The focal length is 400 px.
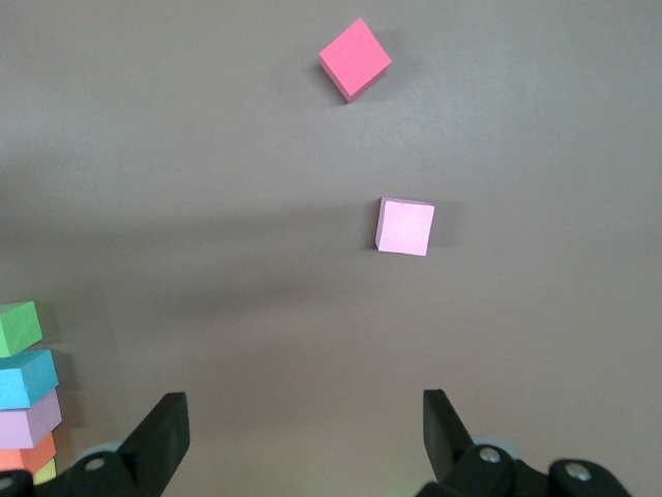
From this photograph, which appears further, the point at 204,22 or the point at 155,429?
the point at 204,22

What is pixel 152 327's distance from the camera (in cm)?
59.4

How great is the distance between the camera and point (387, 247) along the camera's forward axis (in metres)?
0.49

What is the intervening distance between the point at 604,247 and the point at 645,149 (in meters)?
0.14

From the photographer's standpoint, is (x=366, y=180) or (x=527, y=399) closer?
(x=366, y=180)

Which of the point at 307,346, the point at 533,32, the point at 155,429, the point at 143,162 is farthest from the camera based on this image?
the point at 307,346

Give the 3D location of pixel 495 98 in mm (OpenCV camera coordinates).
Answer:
(206, -192, 505)

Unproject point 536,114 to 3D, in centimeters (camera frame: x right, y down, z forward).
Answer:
(25.9, -17.3, 50.7)

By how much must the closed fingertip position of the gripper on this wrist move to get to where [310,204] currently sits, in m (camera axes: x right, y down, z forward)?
(-0.020, -0.122, 0.380)

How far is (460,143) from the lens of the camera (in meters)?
0.52

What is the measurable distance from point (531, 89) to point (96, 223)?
0.61m

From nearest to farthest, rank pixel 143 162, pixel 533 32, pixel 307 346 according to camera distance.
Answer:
pixel 533 32 → pixel 143 162 → pixel 307 346

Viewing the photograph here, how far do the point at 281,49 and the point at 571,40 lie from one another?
1.172 ft

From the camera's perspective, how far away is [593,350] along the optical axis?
1.897 ft

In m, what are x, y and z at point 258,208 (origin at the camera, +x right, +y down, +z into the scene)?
(-0.103, -0.057, 0.548)

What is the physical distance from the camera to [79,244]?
0.57 metres

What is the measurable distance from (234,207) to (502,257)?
1.230 feet

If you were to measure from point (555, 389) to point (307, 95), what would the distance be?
0.55 m

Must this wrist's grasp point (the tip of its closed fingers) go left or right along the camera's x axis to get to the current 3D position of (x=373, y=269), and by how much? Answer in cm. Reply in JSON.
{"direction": "right", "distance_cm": 6.7}

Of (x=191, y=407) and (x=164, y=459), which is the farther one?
(x=191, y=407)

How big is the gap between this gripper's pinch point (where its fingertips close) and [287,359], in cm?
45.1

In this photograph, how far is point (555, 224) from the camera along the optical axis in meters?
0.54

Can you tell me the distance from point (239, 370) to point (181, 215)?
9.64 inches

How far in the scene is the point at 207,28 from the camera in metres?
0.50

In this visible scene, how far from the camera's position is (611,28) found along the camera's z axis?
482 mm

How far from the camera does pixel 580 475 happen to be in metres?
0.09

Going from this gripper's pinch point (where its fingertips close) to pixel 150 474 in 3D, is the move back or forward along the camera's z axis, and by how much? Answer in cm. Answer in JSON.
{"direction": "back", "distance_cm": 4.2}
